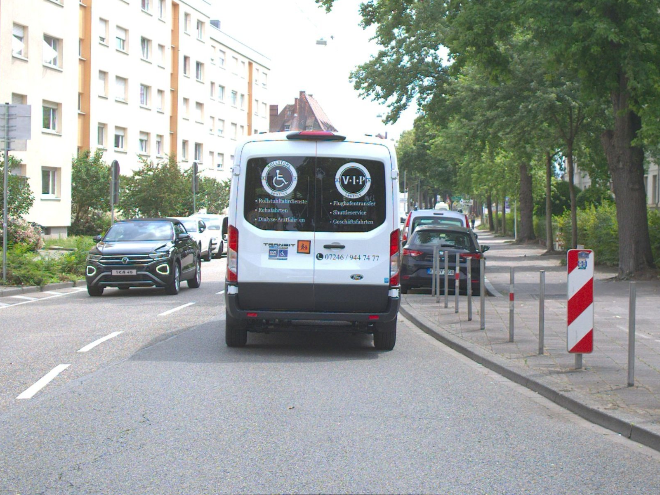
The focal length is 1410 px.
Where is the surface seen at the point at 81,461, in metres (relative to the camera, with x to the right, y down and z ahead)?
(-1.53, 1.31, 8.71)

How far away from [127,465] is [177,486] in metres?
0.78

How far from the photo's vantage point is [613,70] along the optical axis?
3123 cm

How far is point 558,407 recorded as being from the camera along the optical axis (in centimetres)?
1191

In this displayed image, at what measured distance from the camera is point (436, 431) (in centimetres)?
1036

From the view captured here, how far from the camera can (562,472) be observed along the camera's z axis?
878 centimetres

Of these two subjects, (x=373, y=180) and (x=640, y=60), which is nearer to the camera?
(x=373, y=180)

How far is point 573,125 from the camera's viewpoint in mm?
43780

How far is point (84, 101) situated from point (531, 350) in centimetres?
4882

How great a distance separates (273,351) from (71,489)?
8321 mm

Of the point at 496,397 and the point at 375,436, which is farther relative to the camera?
the point at 496,397

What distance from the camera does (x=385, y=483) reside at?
8245 millimetres

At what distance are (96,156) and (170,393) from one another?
56.3m

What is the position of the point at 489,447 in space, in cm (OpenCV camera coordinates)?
(109, 137, 972)

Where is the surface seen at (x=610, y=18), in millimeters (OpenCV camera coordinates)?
(5930, -4804, 29856)

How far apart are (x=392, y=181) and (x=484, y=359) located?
2249 millimetres

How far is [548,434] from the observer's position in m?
10.4

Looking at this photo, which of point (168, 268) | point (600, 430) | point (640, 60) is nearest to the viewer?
point (600, 430)

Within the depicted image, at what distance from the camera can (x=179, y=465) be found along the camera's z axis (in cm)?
871

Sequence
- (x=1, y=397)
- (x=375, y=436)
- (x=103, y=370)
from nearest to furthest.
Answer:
(x=375, y=436)
(x=1, y=397)
(x=103, y=370)

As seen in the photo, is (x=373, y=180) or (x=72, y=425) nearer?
(x=72, y=425)

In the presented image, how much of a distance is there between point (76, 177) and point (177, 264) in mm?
34769

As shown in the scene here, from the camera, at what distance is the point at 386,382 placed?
1341 centimetres
